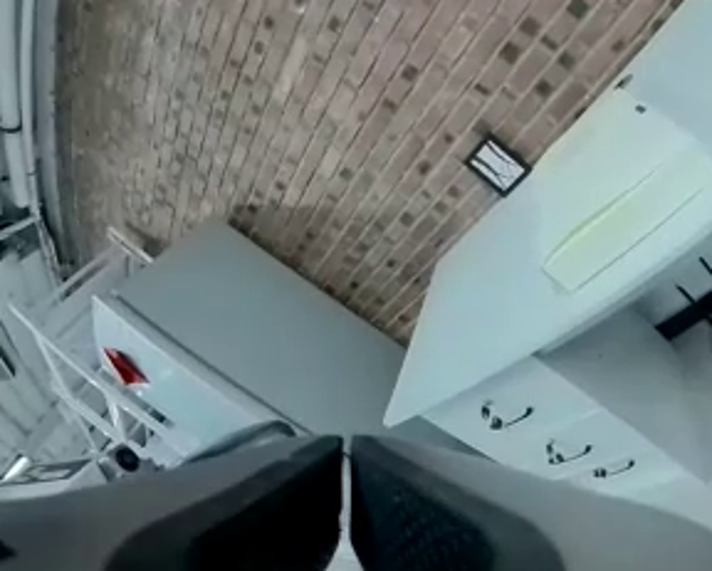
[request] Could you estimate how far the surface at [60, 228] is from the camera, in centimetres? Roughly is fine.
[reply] 201 centimetres
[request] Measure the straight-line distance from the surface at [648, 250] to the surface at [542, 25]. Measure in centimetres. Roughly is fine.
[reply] 65 centimetres
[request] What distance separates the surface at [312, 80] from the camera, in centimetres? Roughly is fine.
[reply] 97 centimetres
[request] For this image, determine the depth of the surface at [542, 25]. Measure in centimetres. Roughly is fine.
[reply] 70 centimetres
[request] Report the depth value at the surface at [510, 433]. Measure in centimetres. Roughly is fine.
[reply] 75 centimetres
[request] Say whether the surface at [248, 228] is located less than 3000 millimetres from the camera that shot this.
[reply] yes
